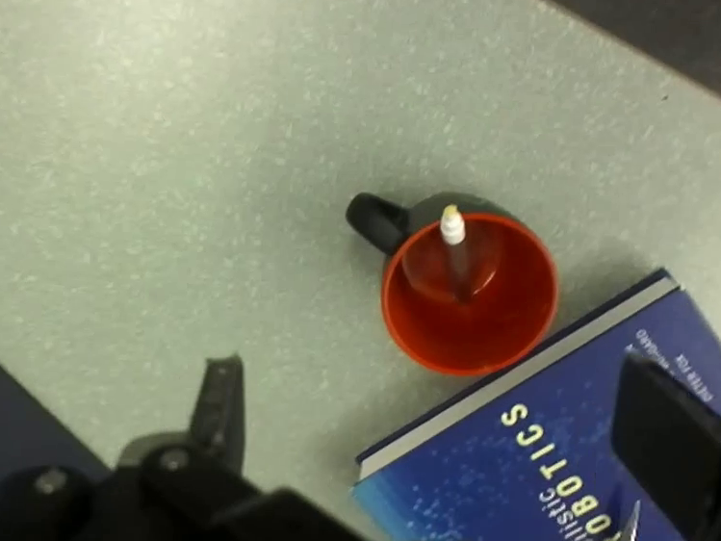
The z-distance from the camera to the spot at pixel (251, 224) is 44.3 cm.
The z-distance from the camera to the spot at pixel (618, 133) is 42.8 cm.
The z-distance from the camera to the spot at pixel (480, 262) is 43.0 cm.
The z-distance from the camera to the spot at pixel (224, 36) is 40.9 cm.
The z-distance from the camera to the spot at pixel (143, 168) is 43.2 cm.
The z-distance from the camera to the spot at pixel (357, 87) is 41.8 cm.
